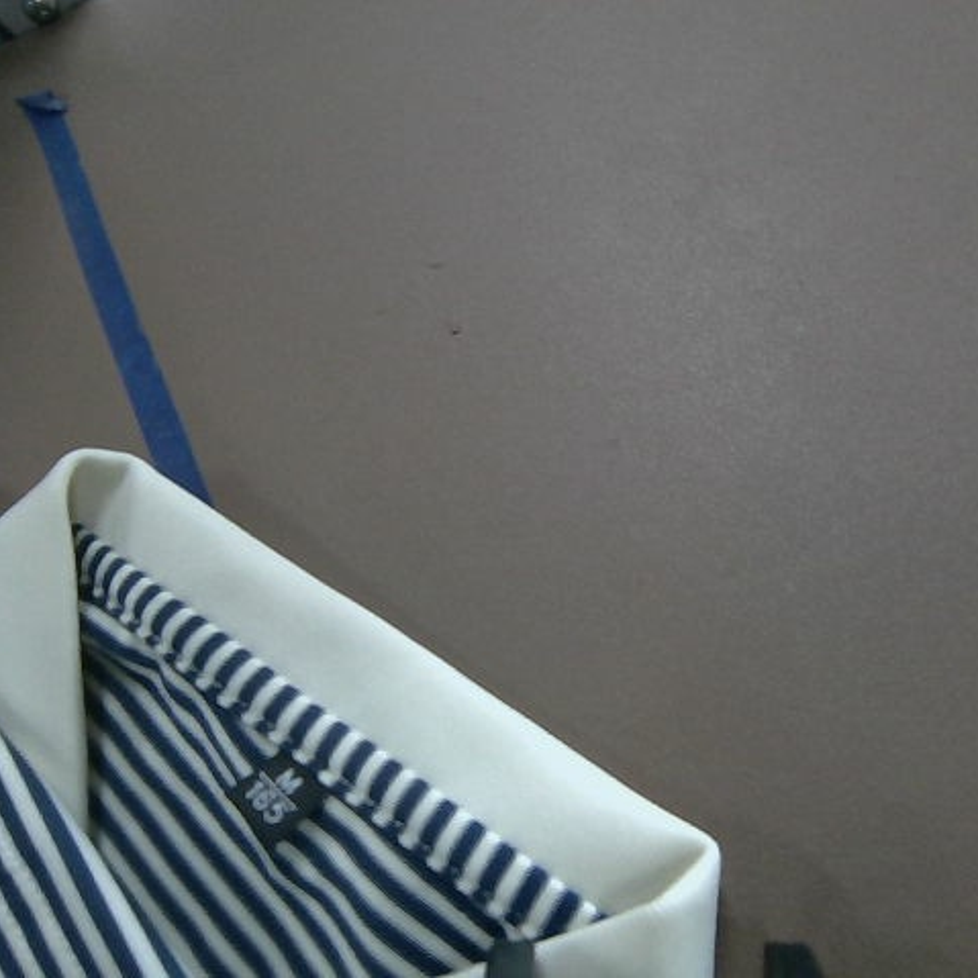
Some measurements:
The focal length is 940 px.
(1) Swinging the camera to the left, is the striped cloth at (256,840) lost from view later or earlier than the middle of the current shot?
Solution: later
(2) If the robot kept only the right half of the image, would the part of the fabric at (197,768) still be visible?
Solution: no
